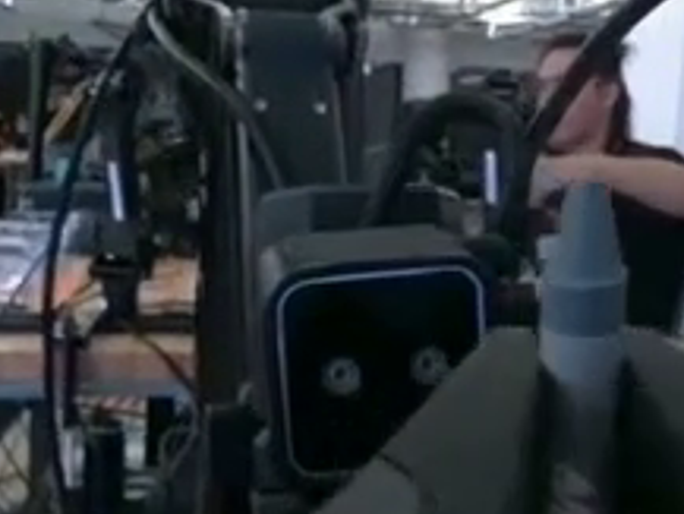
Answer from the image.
**Along the viewing direction, how far away is point (663, 490)? (in millimetres) Tell me briefly.**
The distance between the lens and point (663, 490) is 79 mm.

**please estimate depth for point (490, 373)
(in millimetres) Tell me briefly.**
The z-distance from the camera to point (490, 373) is 90 mm.

**Estimate how far from the lens point (676, 430) is. (in millimetres) Tell me briefly.**
The camera is separated from point (676, 430) by 78 mm.

**Camera distance of point (550, 496)? (in millimetres) Tell me briefly.**
In camera coordinates, point (550, 496) has a depth of 95 mm.

**What is the Euclidean distance between point (42, 392) and point (137, 294)? (in millimetres) Tell me briefly.**
In the real scene, point (42, 392) and point (137, 294) are separated by 226 mm, point to point.

**What distance is point (137, 294) from the camera at? (in millimetres) Tell me briefly.**
Seen from the camera, point (137, 294) lies at a depth of 1719 mm.

